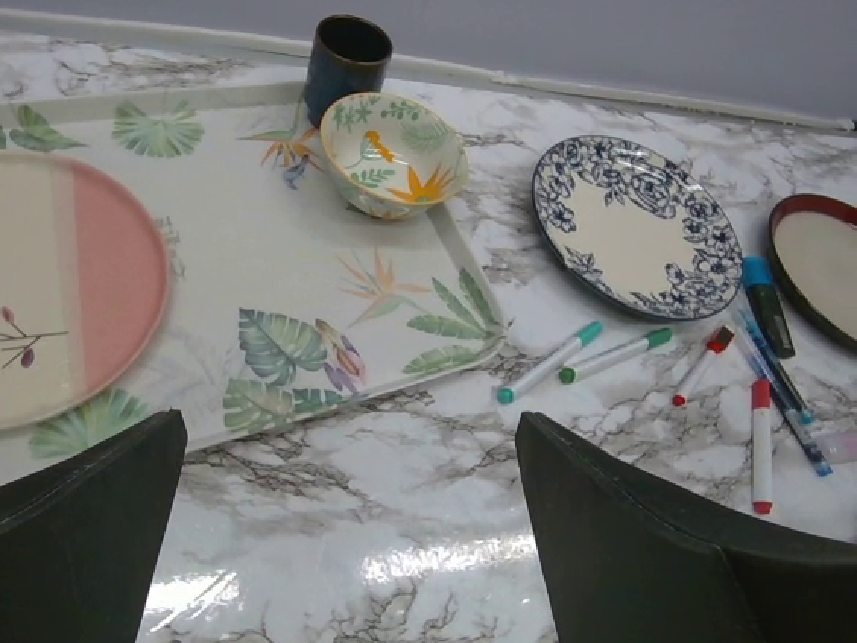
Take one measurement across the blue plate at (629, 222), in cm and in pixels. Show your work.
True size ≈ 21.3 cm
Edges: (537, 169), (737, 289)
Size in the image = √((737 - 537)² + (289 - 169)²) = 233 px
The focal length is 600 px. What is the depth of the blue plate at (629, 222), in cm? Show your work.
Distance from the camera = focal length · true size / size in the image = 600 · 21.3 / 233 = 54.8 cm
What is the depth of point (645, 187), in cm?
59.6
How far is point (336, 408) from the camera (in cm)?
41.3
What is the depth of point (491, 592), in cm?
38.1
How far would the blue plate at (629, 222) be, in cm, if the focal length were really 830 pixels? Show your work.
Distance from the camera = focal length · true size / size in the image = 830 · 21.3 / 233 = 75.9 cm
